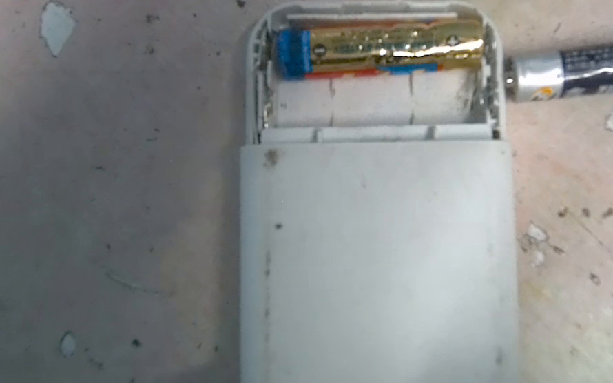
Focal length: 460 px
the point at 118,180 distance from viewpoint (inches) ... 4.8
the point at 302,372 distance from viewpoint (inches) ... 3.6
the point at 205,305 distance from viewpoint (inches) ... 4.6
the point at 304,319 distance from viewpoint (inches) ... 3.5
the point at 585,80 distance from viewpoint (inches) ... 3.5
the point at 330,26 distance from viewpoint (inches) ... 4.0
